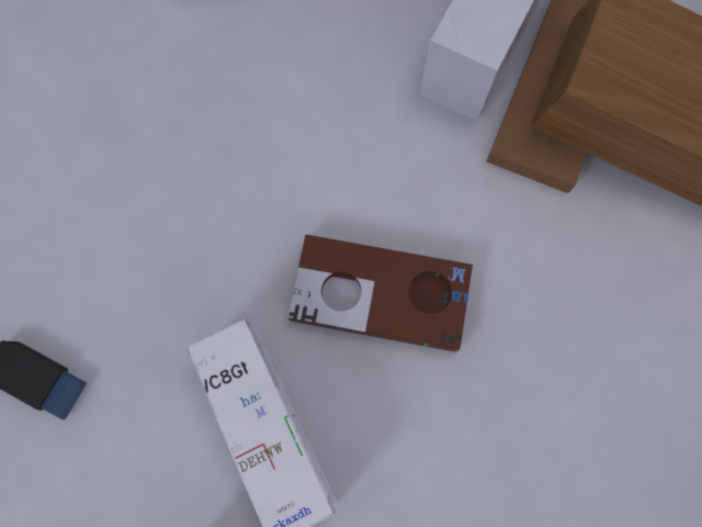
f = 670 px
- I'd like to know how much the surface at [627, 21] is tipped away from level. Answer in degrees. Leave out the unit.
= 9
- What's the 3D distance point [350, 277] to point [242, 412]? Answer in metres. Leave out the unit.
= 0.08
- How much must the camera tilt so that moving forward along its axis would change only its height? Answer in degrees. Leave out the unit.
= 14
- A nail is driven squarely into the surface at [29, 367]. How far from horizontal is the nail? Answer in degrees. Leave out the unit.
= 90
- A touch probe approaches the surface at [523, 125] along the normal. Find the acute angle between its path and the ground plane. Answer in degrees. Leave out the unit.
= 90
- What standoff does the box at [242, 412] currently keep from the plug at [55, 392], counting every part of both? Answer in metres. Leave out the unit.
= 0.05
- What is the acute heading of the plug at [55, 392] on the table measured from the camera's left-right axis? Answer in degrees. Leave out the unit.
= 27
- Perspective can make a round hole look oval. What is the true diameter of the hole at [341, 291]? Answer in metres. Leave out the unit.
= 0.02
